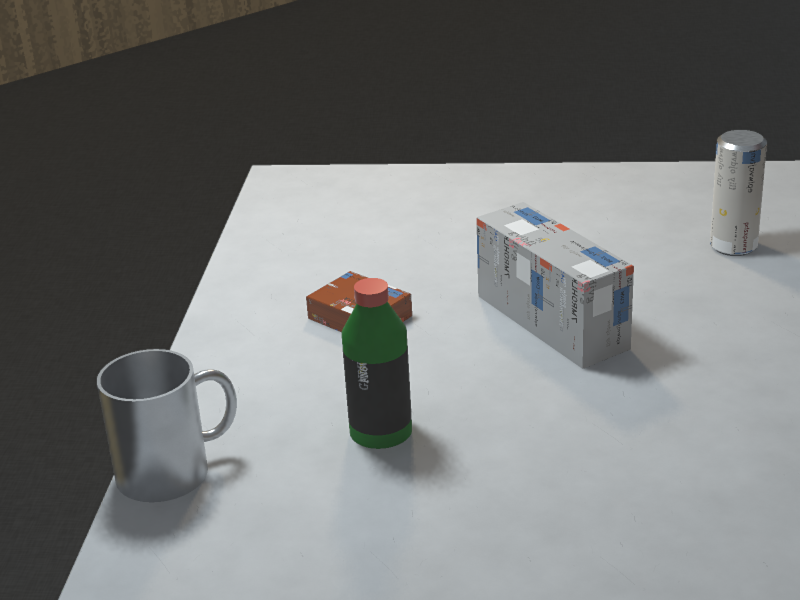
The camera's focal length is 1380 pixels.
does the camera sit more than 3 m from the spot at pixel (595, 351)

no

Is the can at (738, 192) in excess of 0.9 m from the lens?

yes

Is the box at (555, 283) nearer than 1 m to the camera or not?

no

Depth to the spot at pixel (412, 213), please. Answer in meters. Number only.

1.68

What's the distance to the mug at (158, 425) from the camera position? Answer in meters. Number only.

1.17

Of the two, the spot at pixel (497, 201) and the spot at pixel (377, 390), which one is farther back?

spot at pixel (497, 201)

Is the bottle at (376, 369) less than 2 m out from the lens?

yes

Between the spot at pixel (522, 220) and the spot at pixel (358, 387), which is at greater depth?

spot at pixel (522, 220)

